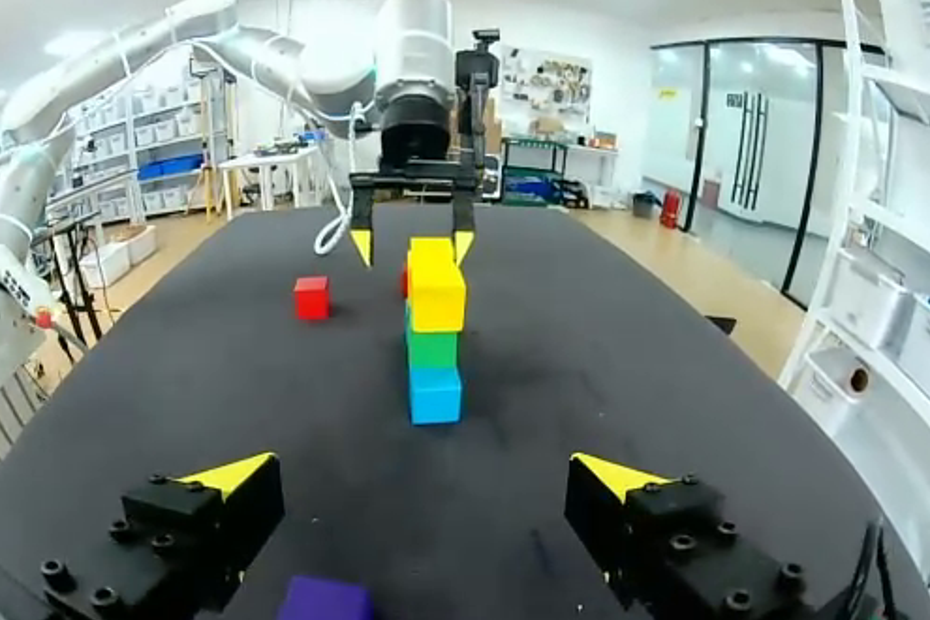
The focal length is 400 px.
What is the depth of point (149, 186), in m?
3.614
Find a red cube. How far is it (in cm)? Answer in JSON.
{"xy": [310, 292], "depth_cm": 35.2}
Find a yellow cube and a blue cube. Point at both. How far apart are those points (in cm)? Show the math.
Yellow cube: pixel (436, 282), depth: about 22.2 cm
Blue cube: pixel (436, 391), depth: about 23.7 cm
Gap across the image: about 6.4 cm
Depth gap = 23.7 - 22.2 = 1.5 cm
Distance = sqrt(gap across the image^2 + depth gap^2) = sqrt(6.4^2 + 1.5^2) = 6.6 cm
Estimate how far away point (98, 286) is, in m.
2.035
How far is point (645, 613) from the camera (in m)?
0.128
